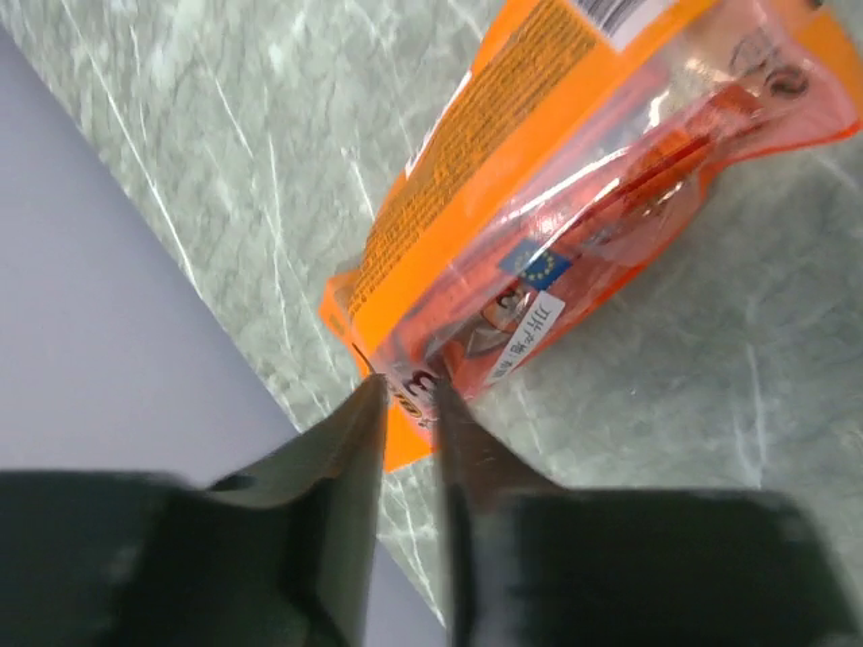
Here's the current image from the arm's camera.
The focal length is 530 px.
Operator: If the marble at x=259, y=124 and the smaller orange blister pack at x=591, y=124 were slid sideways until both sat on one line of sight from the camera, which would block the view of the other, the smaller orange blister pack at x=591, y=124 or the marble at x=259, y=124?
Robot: The smaller orange blister pack
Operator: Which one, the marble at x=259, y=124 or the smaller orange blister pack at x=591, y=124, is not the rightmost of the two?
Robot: The marble
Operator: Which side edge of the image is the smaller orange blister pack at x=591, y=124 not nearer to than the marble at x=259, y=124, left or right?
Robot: Left
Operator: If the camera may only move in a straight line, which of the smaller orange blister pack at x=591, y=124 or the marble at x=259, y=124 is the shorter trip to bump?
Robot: The smaller orange blister pack
